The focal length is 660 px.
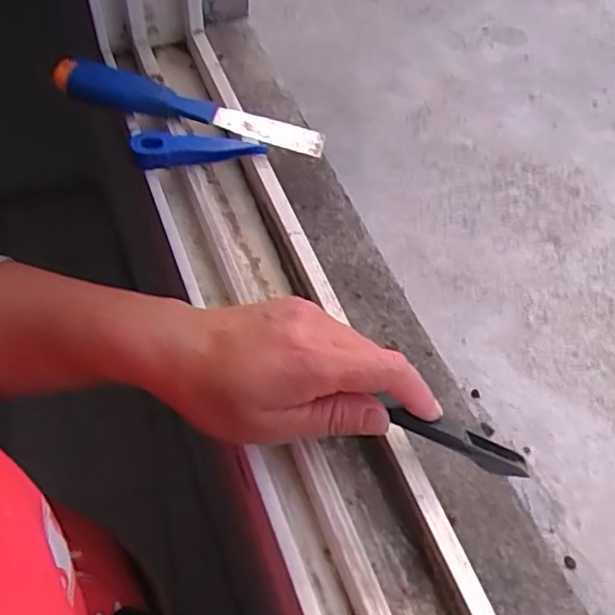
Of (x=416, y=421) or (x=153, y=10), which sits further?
(x=153, y=10)

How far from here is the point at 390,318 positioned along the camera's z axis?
409 millimetres

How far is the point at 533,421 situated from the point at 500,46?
151.0 cm

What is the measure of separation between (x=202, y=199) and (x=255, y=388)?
6.39 inches

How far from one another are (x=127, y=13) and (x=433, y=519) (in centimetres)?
39.9

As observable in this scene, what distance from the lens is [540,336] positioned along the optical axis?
2433 mm

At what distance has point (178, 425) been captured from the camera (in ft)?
3.903

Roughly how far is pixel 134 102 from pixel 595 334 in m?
2.343

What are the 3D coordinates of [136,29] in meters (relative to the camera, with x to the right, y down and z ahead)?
(-0.125, -0.202, 0.479)

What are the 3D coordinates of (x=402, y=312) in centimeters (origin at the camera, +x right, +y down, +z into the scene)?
(5.9, 0.3, 40.9)

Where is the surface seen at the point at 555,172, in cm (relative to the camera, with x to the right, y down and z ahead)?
(100.1, -54.4, 265.1)

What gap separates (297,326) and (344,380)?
0.033 metres

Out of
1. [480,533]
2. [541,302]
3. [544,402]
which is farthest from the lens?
[541,302]

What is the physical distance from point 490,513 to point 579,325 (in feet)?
7.460

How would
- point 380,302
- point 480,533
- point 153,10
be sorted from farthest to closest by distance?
point 153,10 > point 380,302 > point 480,533

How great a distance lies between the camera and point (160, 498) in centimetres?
124.7

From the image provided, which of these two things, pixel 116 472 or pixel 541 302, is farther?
pixel 541 302

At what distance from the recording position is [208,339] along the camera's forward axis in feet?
1.012

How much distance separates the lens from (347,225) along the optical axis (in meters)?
0.446

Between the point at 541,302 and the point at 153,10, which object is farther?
the point at 541,302

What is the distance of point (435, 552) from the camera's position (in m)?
0.310

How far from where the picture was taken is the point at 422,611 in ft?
1.021

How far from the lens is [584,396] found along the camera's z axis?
2.242 meters
